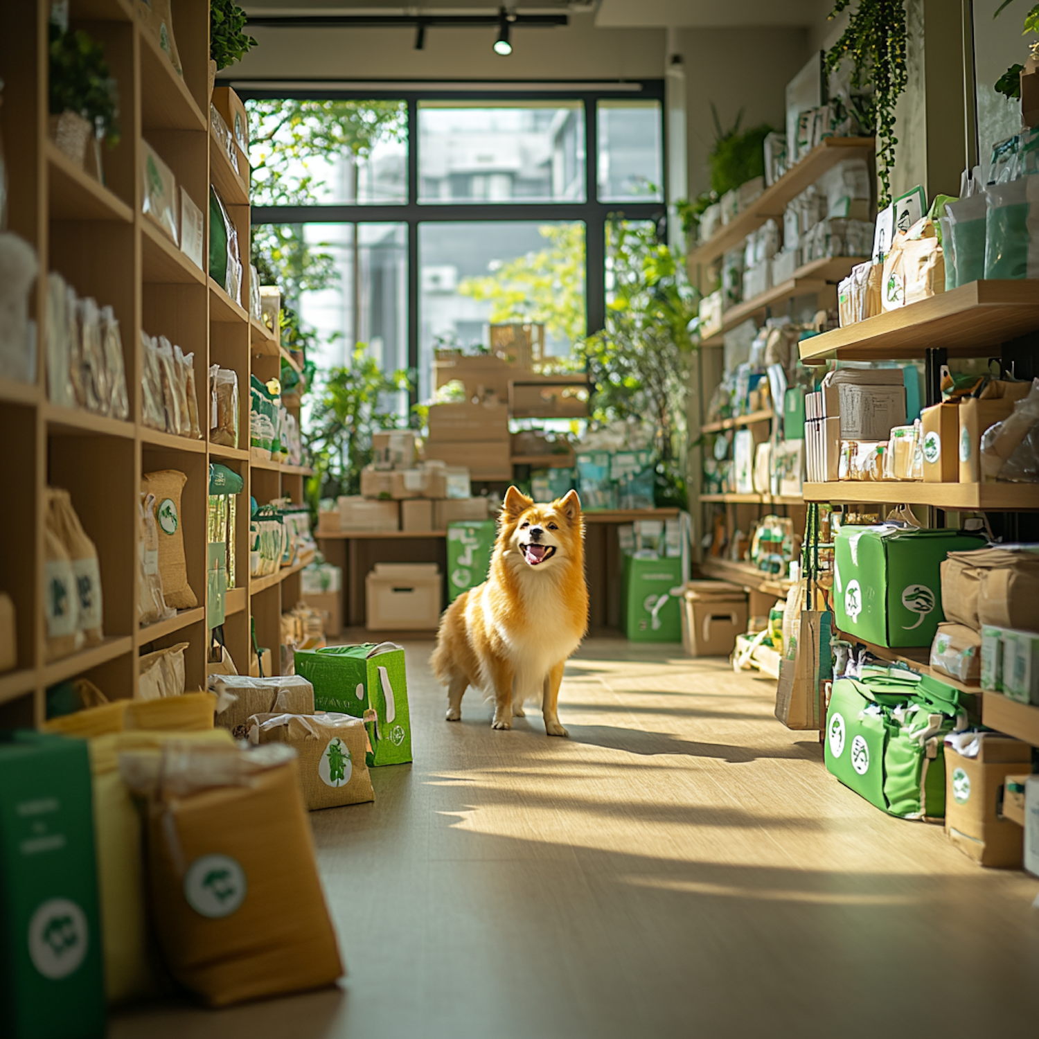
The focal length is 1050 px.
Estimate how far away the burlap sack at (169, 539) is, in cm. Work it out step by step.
Endpoints: (162, 470), (175, 608)
Physical span: about 38.5 cm
Span in pixels = sqrt((175 - 162)^2 + (608 - 470)^2) = 139 px
Distance from the camera = focal length * physical span / span in pixels = 1050 * 38.5 / 139 = 290.8 cm
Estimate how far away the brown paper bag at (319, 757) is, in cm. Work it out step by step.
Endpoints: (248, 737), (367, 737)
Physical span: about 34.2 cm
Span in pixels = 367 - 248 = 119 px
Distance from the camera = focal length * physical span / span in pixels = 1050 * 34.2 / 119 = 301.8 cm
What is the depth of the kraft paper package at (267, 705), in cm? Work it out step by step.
Endpoints: (208, 682), (312, 684)
Physical span: about 31.0 cm
Span in pixels = sqrt((312 - 208)^2 + (684 - 682)^2) = 104 px
Distance from the camera = focal length * physical span / span in pixels = 1050 * 31.0 / 104 = 313.0 cm
